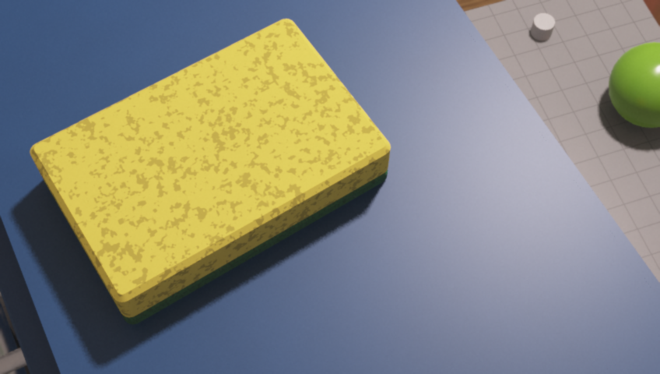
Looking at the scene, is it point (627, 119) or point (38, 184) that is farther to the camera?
point (627, 119)

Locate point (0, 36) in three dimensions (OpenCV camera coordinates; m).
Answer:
(-0.140, -0.064, 0.408)

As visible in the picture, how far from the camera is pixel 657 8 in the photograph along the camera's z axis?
6.318 feet

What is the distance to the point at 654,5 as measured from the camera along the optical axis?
192.9 centimetres

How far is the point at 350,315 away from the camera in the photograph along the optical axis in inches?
13.74

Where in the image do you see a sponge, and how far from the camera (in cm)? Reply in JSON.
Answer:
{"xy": [211, 167], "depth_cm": 35.0}

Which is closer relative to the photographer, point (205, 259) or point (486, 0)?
point (205, 259)

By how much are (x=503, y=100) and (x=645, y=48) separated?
1.473 ft

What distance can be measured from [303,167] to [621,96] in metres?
0.516

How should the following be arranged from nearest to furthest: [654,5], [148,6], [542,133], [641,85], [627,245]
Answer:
[627,245] < [542,133] < [148,6] < [641,85] < [654,5]

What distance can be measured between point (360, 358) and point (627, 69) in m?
0.531

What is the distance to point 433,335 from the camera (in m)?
0.346

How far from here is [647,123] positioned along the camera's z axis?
799 millimetres

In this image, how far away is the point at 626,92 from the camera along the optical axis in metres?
0.791

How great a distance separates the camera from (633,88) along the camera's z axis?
785 millimetres

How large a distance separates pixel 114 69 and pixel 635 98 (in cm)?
51.5

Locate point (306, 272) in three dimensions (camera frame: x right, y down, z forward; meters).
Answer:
(-0.009, 0.032, 0.357)

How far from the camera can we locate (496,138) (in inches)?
15.19
